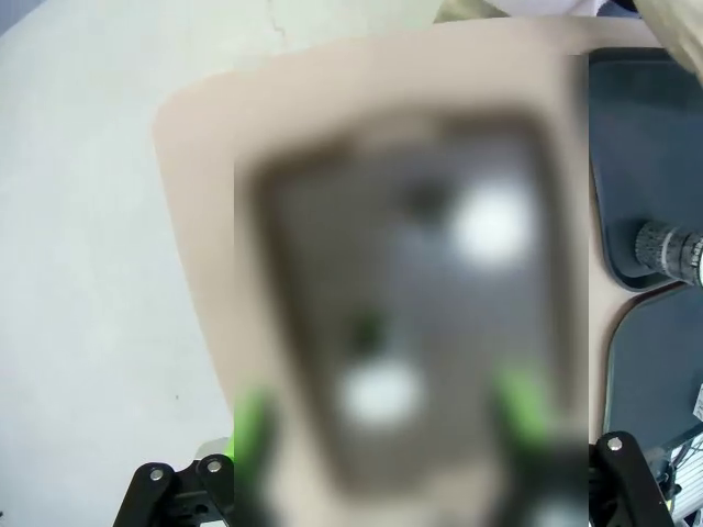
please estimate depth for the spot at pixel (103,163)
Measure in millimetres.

Around 360 mm

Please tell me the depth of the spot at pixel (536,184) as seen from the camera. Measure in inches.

Around 13.7 in

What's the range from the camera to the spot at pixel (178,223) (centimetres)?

Around 36.9 cm

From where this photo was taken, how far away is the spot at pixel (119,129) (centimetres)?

Around 35.2 cm

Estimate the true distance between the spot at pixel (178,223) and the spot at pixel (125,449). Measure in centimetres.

Around 32.8 cm

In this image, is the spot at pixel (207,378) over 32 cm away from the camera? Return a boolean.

True

